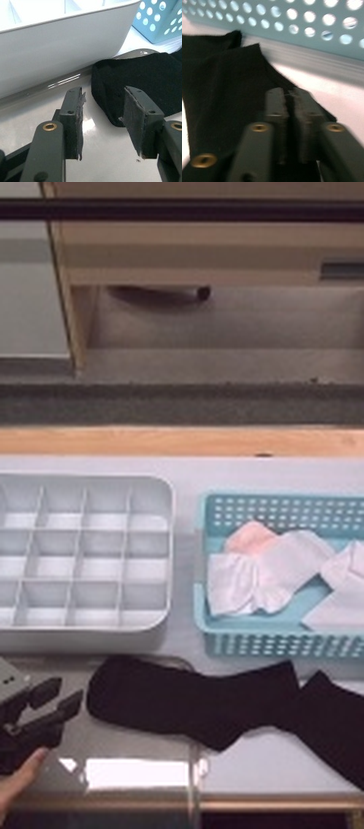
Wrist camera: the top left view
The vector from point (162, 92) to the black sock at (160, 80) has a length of 1.6 centimetres.
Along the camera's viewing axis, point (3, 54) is 11.4 centimetres out.
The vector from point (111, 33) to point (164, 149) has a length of 12.5 centimetres.
